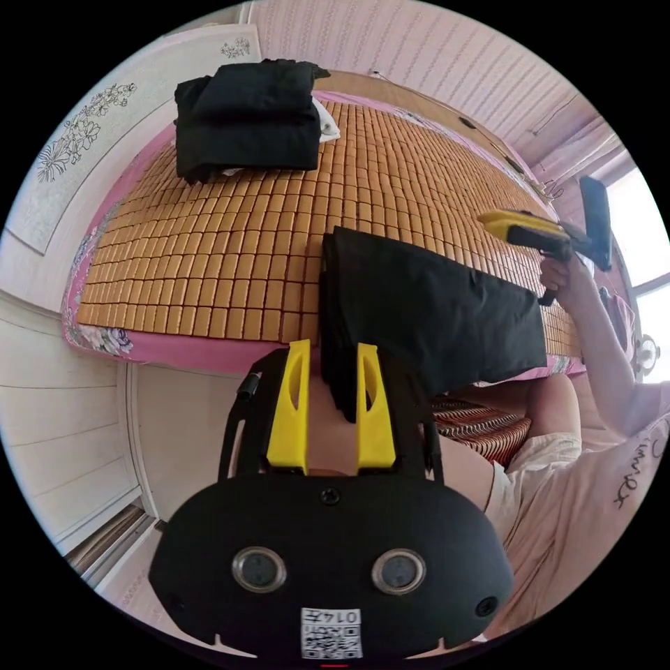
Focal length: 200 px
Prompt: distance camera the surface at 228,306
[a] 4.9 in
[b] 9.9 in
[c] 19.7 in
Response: [b] 9.9 in

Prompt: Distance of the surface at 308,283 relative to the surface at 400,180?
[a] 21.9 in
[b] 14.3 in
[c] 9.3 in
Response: [b] 14.3 in

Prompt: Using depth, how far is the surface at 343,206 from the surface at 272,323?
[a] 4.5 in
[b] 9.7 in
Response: [b] 9.7 in

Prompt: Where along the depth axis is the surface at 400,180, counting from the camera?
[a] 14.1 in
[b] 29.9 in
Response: [a] 14.1 in

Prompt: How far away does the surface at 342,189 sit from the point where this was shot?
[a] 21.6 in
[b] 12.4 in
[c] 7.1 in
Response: [b] 12.4 in

